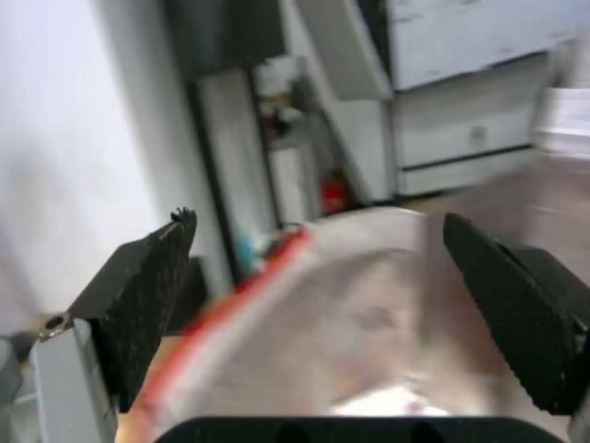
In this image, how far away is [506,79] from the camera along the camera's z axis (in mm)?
2390

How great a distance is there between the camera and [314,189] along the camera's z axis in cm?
236.2

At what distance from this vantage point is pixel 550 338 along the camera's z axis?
0.075 metres

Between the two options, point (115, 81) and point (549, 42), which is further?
point (549, 42)

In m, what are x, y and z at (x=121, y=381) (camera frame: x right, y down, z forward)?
(-0.045, 0.031, 0.077)

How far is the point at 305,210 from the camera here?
196.4 centimetres

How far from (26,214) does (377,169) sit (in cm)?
251.5

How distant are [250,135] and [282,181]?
1.830 feet

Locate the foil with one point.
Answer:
(369,320)

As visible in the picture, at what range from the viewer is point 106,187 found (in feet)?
2.483

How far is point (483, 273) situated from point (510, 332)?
1.7 cm

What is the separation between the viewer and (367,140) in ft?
8.943

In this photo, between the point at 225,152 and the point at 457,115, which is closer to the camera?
the point at 225,152

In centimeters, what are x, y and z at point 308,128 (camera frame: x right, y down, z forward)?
(10.3, -53.1, 230.3)

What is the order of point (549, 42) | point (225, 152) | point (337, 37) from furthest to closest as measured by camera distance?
point (549, 42)
point (337, 37)
point (225, 152)

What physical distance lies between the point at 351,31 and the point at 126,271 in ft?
4.838

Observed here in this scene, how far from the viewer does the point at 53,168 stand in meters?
0.762

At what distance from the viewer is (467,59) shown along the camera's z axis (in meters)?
2.236
